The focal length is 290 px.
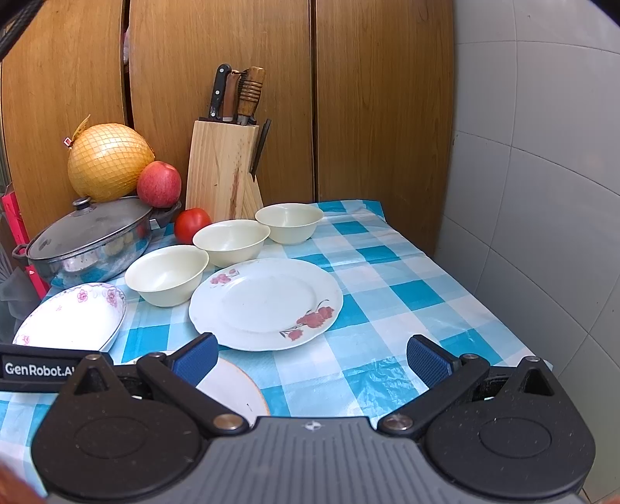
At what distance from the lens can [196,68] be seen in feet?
1.367

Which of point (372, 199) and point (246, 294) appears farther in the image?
point (372, 199)

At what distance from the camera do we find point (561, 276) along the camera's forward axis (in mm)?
399

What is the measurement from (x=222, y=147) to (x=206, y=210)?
12.0cm

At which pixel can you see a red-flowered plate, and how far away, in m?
(267, 302), 0.332 m

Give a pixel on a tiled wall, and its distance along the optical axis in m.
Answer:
[543,194], 0.415 m

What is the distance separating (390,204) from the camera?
2.254 feet

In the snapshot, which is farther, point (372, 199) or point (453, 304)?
point (372, 199)

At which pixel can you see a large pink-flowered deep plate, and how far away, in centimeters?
(72, 318), 28.1 centimeters

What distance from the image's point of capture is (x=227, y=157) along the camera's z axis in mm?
454

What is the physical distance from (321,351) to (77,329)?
303 millimetres

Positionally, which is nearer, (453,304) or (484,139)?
(453,304)

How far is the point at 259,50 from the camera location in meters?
0.432

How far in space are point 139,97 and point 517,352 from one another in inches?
28.25

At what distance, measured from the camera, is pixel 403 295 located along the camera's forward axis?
1.160 ft

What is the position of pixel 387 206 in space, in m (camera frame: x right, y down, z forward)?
(0.186, -0.154, 0.689)

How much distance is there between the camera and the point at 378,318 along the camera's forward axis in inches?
12.41

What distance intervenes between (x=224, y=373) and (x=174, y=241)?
1.140 feet

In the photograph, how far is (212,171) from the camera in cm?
46.4

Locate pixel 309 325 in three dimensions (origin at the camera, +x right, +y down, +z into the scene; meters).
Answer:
(-0.003, 0.056, 0.288)
